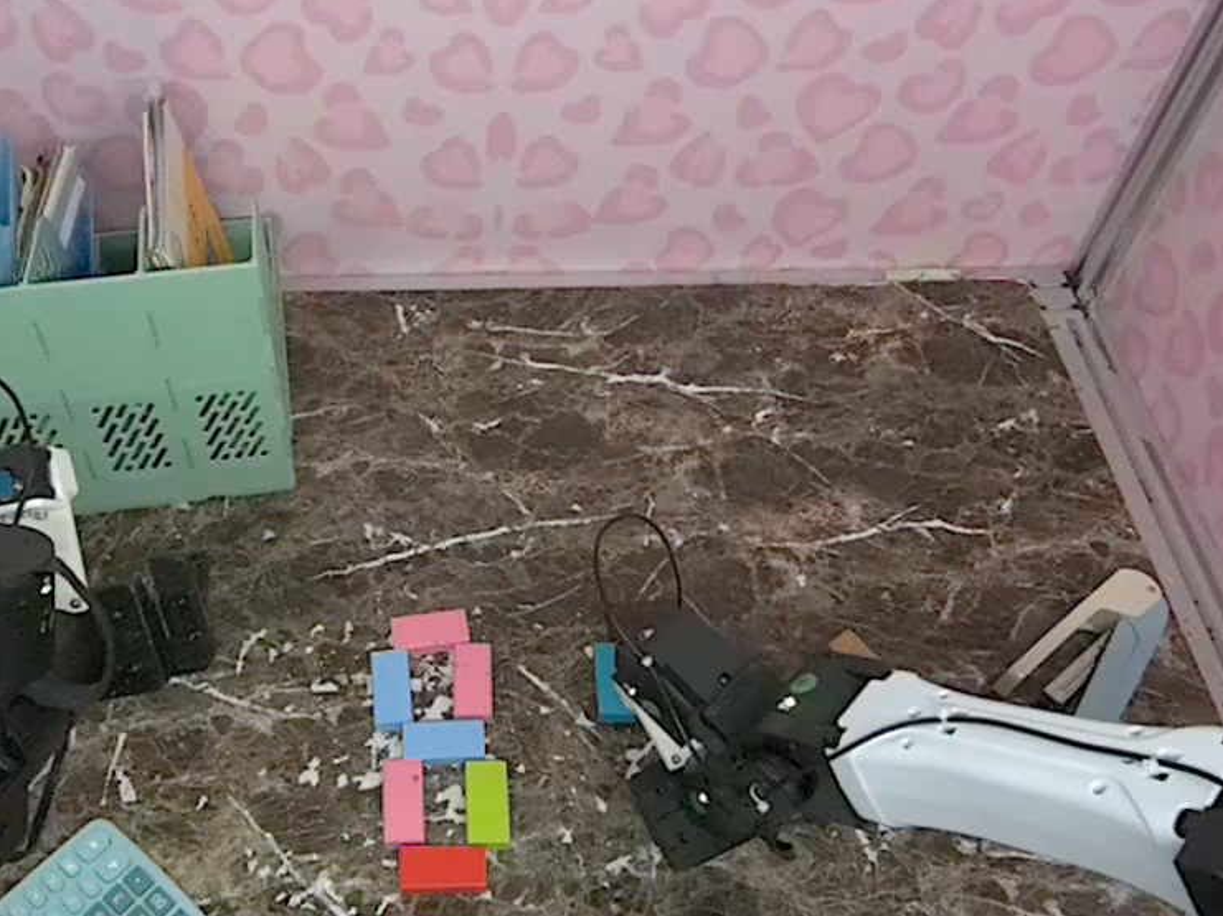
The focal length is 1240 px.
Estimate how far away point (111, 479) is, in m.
1.029
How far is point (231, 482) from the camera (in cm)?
104.0
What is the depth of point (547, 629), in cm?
99.2
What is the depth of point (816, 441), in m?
1.115
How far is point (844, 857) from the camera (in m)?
0.875
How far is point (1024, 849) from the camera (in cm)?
55.0
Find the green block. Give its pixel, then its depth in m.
(487, 786), 0.903 m
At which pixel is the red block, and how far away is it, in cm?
(433, 868), 86.7 cm
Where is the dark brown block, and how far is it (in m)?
(661, 621), 0.724 m
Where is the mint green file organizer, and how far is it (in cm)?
(165, 382), 95.4 cm
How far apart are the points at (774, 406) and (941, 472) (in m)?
0.154
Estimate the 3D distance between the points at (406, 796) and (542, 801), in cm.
9.9
